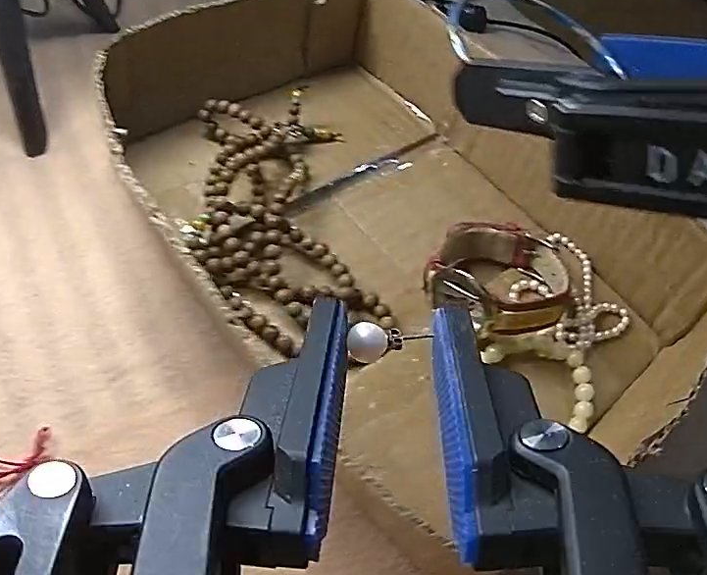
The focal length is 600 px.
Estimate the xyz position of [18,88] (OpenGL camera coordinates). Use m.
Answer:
(-0.178, 0.095, -0.270)

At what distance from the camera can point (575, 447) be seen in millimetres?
79

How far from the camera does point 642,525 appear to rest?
0.223ft

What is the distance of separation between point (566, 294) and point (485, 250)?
0.050m

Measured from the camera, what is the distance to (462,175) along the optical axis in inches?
12.06

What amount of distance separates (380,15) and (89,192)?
0.185 meters

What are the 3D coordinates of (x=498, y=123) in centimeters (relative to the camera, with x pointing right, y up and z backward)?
(4.0, 4.4, -15.7)

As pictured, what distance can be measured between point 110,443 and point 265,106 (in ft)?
0.636

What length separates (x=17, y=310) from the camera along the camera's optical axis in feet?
0.759

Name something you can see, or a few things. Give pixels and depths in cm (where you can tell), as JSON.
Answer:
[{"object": "gold watch", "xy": [501, 278]}, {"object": "thin pin", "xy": [370, 340], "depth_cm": 12.5}, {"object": "cardboard box", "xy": [208, 18], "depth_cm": 26.6}]

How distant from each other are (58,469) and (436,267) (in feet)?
0.604

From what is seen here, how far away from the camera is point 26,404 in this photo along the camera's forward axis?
210 mm

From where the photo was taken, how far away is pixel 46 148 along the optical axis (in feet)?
0.935

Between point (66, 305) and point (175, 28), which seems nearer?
point (66, 305)

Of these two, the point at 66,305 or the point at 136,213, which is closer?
the point at 66,305

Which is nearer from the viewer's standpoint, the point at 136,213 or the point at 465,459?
the point at 465,459

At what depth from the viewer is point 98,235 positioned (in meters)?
0.260

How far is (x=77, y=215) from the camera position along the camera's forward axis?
0.264 metres
